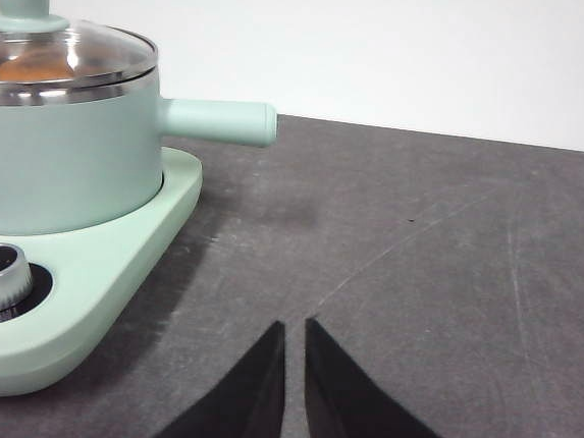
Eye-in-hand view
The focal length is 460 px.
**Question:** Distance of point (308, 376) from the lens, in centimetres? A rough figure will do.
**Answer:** 11 centimetres

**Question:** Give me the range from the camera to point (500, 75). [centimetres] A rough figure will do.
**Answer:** 66 centimetres

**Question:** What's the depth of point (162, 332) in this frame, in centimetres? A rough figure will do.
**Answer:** 30 centimetres

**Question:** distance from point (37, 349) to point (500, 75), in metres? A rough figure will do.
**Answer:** 0.67 metres

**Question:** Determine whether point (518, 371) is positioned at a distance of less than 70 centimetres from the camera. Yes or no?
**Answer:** yes

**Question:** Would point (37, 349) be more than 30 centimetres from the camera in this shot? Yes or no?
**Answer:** no

